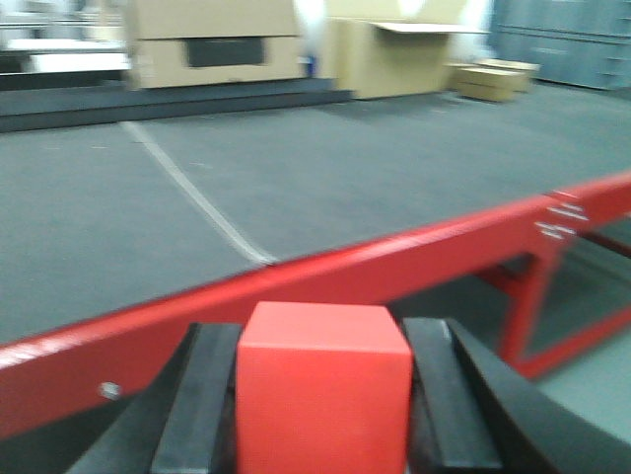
[INFO] the magnetic block @ (324, 386) z-depth (mm): 95
[INFO] point (578, 299) camera distance (mm): 2584
[INFO] camera-nearest of point (24, 138) and point (147, 95): point (24, 138)
[INFO] range the magnetic block @ (324, 386) to point (460, 160) (mm): 1151
[INFO] est. distance point (24, 138) to point (589, 459) (mm): 1297
[INFO] depth at point (527, 49) (mm): 2867
[INFO] point (460, 160) z-depth (mm): 1179
